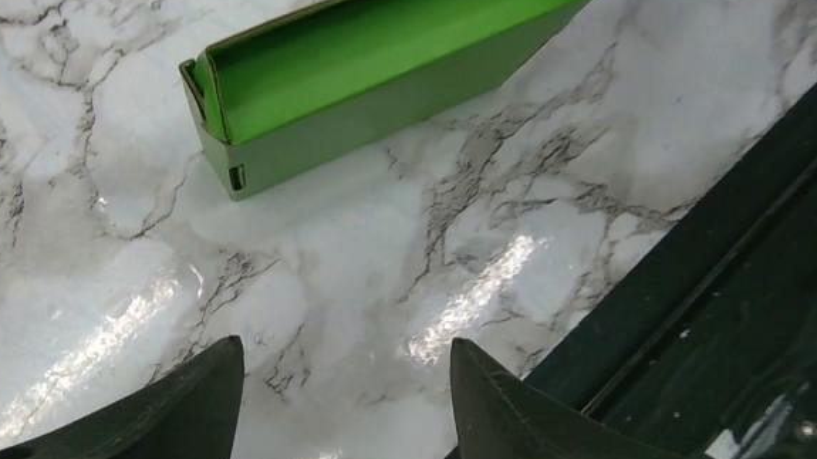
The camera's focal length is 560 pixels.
Q1. If we only count the gripper's forward direction, how far is the green box at (x=313, y=84) from the fingertips (centimetres)? No need to be exact. Answer in a sentence.
A1. Along the gripper's pointing direction, the green box at (x=313, y=84) lies ahead of the fingertips by 6 centimetres.

